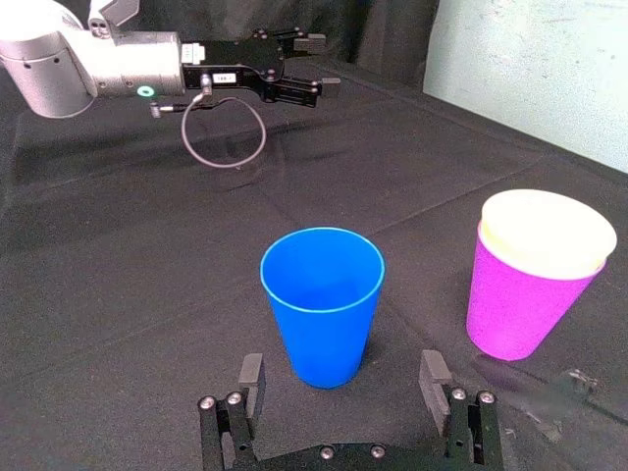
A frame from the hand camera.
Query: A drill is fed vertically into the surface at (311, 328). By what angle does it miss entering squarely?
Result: 82 deg
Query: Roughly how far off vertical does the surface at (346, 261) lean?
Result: 5 deg
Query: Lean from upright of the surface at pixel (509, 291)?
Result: 7 deg
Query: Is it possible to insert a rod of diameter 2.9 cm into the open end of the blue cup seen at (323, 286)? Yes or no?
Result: yes
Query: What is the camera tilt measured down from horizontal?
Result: 38 deg
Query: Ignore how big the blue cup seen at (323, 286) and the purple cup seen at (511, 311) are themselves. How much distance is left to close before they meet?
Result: 5.6 cm
